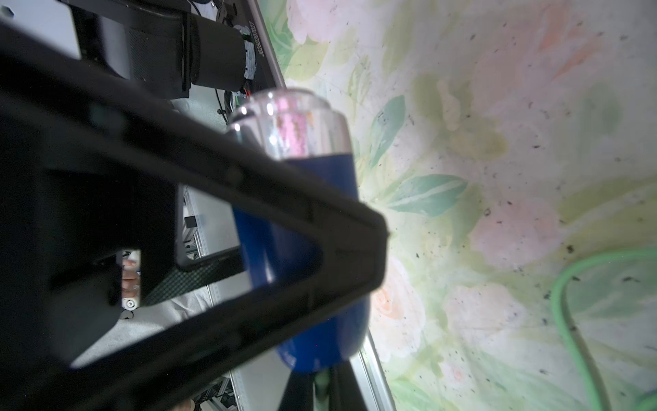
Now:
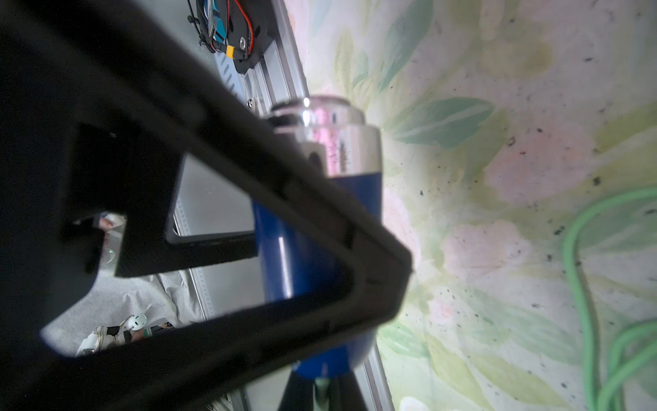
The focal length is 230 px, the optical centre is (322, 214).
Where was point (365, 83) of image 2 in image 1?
[358, 161]
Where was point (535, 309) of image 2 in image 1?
[543, 375]
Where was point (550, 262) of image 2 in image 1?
[546, 326]
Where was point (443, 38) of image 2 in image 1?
[416, 128]
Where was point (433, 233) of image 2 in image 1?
[433, 293]
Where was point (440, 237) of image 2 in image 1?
[440, 297]
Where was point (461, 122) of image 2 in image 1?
[441, 194]
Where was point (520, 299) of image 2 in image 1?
[526, 363]
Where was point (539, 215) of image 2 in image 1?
[526, 279]
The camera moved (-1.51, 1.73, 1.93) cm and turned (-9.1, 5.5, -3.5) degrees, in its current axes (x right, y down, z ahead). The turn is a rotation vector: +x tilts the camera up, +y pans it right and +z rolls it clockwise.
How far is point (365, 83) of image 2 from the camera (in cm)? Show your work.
In image 1: (358, 161)
Lens distortion: small, but non-square pixels can throw off triangulation
Estimated depth: about 16.2 cm
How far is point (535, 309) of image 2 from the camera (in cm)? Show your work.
In image 1: (543, 375)
Lens distortion: small, but non-square pixels can throw off triangulation
Estimated depth: about 12.5 cm
